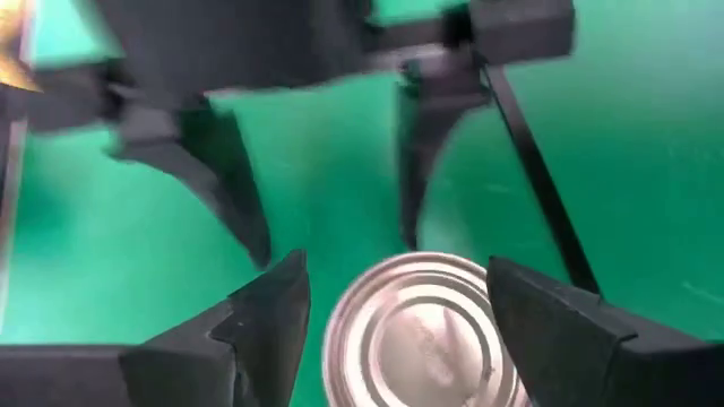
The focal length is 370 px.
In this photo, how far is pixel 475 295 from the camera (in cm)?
16.6

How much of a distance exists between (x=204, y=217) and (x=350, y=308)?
96mm

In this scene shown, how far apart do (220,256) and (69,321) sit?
0.080m

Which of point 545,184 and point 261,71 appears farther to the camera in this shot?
point 545,184

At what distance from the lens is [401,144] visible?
156 mm

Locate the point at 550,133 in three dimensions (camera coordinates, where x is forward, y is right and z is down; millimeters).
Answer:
(209, 105, -41)

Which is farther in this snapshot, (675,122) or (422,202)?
(675,122)

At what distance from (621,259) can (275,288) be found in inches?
7.04

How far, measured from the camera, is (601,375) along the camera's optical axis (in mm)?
62

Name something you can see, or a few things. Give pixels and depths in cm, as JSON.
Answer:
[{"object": "tin", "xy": [419, 338], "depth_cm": 16.2}]

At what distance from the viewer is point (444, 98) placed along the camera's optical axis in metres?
0.121

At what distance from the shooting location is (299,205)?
0.200 m

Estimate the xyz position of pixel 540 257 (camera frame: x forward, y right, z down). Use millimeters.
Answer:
(184, 87, 26)

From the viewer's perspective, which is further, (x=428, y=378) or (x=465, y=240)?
(x=465, y=240)

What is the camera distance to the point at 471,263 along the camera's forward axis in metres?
0.173

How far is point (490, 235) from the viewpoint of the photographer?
0.189m

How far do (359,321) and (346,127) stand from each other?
0.366 ft

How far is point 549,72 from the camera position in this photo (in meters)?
0.224
